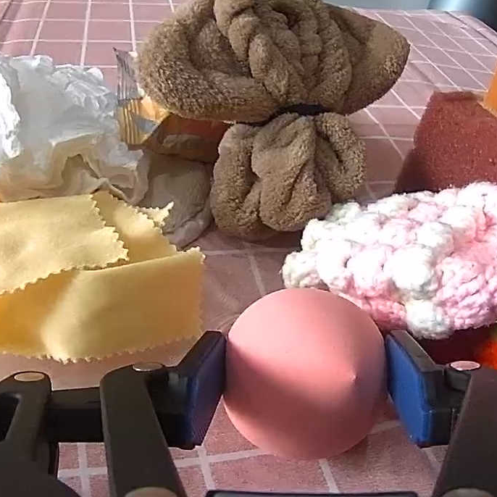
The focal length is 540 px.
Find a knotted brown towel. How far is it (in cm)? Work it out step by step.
Location: (258, 53)
Opposite edges: (141, 48), (363, 156)
Span in pixels = sqrt((363 - 141)^2 + (156 - 48)^2) = 247 px
Actual span: about 10.2 cm
Distance = focal length * actual span / span in pixels = 540 * 10.2 / 247 = 22.3 cm
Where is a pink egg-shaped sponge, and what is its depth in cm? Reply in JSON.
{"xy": [306, 354], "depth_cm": 12.8}
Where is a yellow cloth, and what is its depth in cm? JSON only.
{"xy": [64, 276], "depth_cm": 15.3}
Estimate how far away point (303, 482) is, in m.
0.16
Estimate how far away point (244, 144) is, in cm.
22.6
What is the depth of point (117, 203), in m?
0.20
